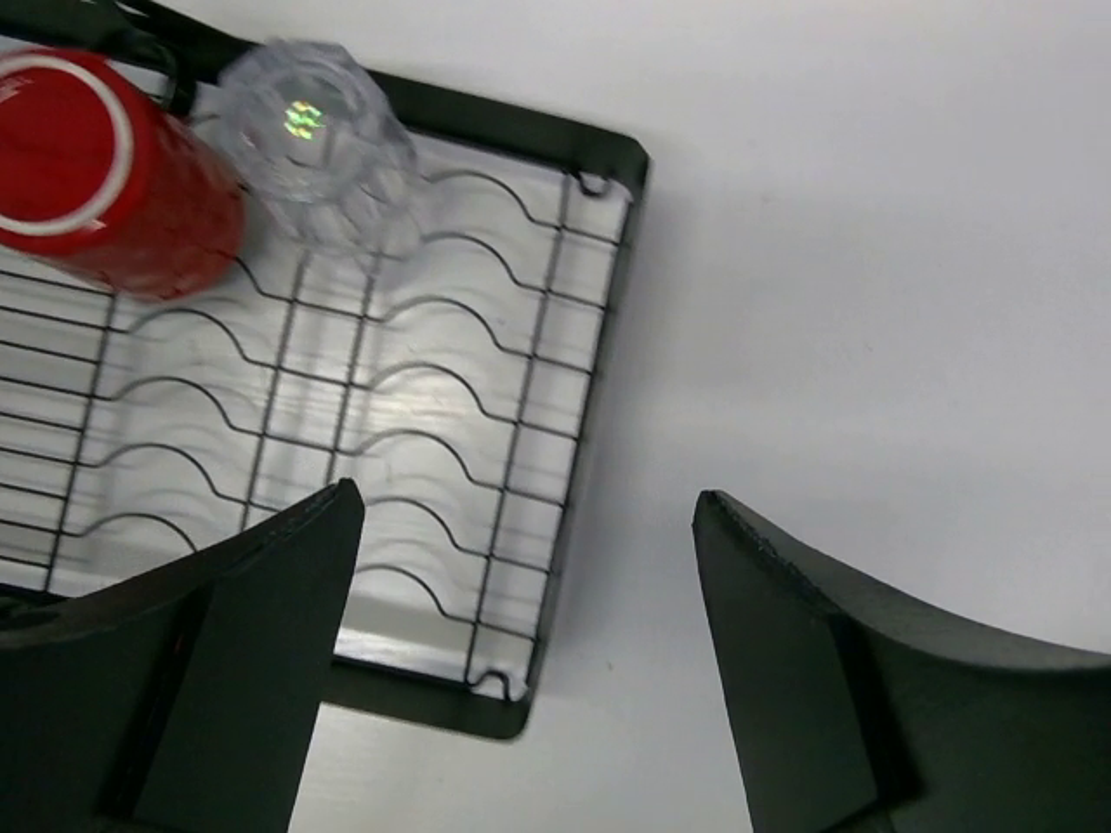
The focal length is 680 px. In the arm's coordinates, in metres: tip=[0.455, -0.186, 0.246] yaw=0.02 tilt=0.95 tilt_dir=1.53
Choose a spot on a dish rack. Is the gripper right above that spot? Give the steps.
Dish rack: at (429, 373)
Going straight down, the gripper lands at: (507, 481)
Offset right in the picture ≈ -0.042 m
Offset up in the picture ≈ 0.055 m
Picture right, in the arm's axes = (cos(yaw), sin(yaw)) = (cos(0.02), sin(0.02)) = (1.000, 0.020)
Picture up, in the arm's axes = (-sin(yaw), cos(yaw)) = (-0.020, 1.000)
Move = offset right · picture right + offset up · picture up = -0.042 · (1.000, 0.020) + 0.055 · (-0.020, 1.000) = (-0.043, 0.054) m
Target = tip + move = (0.455, -0.186) + (-0.043, 0.054) = (0.412, -0.132) m
Distance to move = √((-0.043)² + 0.054²) = 0.069 m
Lined up (within 0.02 m)? 0.069 ≥ 0.02, so no
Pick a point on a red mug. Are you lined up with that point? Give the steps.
Red mug: at (117, 198)
Going straight down, the gripper lands at: (507, 481)
Offset right in the picture ≈ -0.155 m
Offset up in the picture ≈ 0.108 m
Picture right, in the arm's axes = (cos(yaw), sin(yaw)) = (cos(0.02), sin(0.02)) = (1.000, 0.020)
Picture up, in the arm's axes = (-sin(yaw), cos(yaw)) = (-0.020, 1.000)
Move = offset right · picture right + offset up · picture up = -0.155 · (1.000, 0.020) + 0.108 · (-0.020, 1.000) = (-0.157, 0.105) m
Target = tip + move = (0.455, -0.186) + (-0.157, 0.105) = (0.298, -0.081) m
Distance to move = √((-0.157)² + 0.105²) = 0.189 m
Lined up (within 0.02 m)? 0.189 ≥ 0.02, so no
